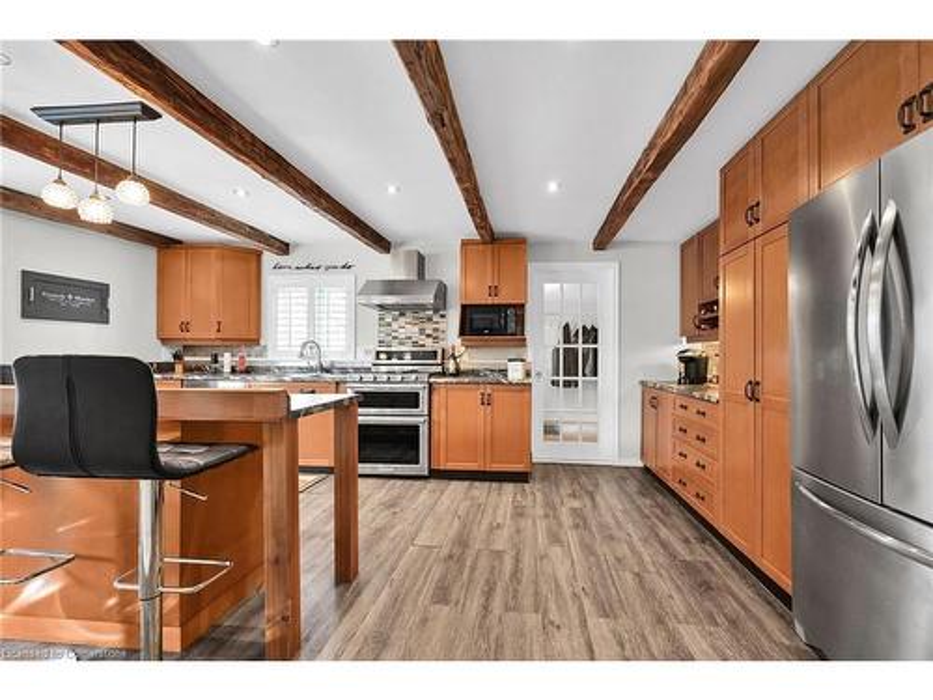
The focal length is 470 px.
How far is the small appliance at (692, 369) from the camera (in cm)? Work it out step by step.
Opposite edges: (692, 349), (692, 385)
Real span ~ 31.2 cm
Apparent span = 385 - 349 = 36 px
Distance = focal length * real span / apparent span = 470 * 31.2 / 36 = 407.3 cm
